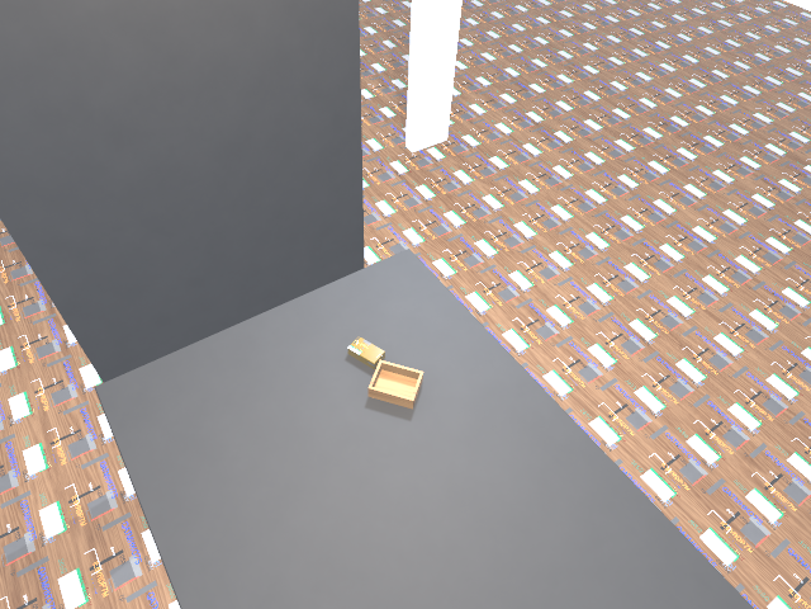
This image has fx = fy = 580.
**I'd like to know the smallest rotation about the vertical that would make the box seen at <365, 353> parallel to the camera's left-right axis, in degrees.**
34

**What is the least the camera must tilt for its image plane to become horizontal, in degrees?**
41

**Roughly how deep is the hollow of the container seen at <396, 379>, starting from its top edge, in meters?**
0.02

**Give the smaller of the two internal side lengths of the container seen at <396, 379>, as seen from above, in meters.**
0.05

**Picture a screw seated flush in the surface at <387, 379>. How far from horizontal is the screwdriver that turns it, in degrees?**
89

